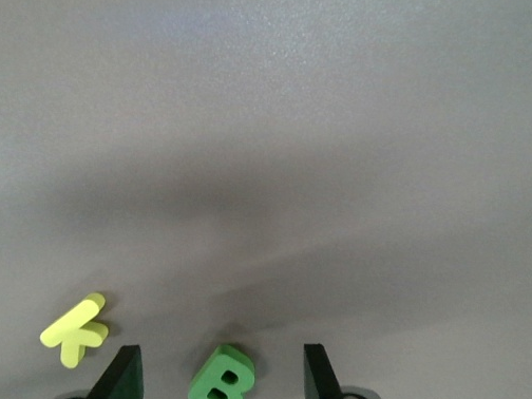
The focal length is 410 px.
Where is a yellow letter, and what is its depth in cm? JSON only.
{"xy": [76, 328], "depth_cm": 15.9}
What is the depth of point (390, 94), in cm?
13.9
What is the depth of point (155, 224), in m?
0.153
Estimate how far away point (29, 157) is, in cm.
14.8
